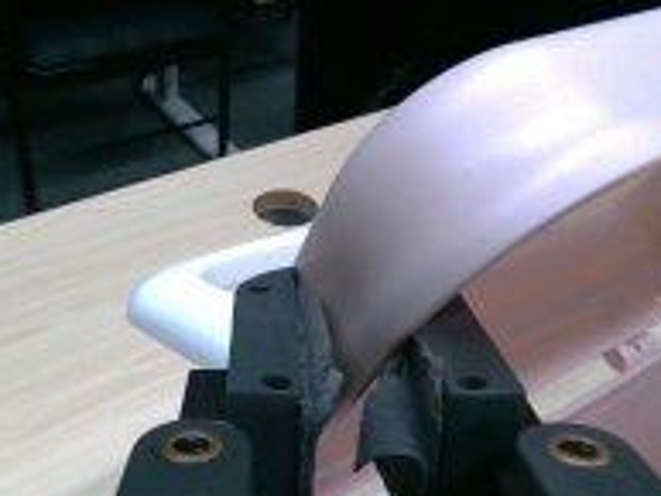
Operator: Estimate, in the real 3D scene, the distance from the surface at (255, 165) to the pink lid located at (652, 107). (Unit: cm) Number only.
Robot: 53.1
Operator: what is distance of the pink lid located at (652, 107) to the camera
(Unit: cm) Number only.
Robot: 8.8
Operator: How far away does the surface at (395, 432) sit from the point where this was shot? (Unit: cm) Number only.
Robot: 8.2
